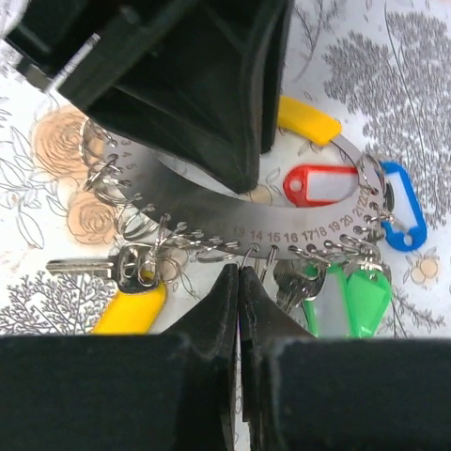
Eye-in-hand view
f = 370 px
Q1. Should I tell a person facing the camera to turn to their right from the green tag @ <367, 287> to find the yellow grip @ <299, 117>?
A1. yes

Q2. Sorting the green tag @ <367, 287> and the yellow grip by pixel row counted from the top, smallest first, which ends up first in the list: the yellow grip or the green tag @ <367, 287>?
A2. the yellow grip

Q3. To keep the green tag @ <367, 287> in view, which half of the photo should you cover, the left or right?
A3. left

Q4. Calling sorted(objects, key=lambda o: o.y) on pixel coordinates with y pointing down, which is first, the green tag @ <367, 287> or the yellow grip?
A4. the yellow grip

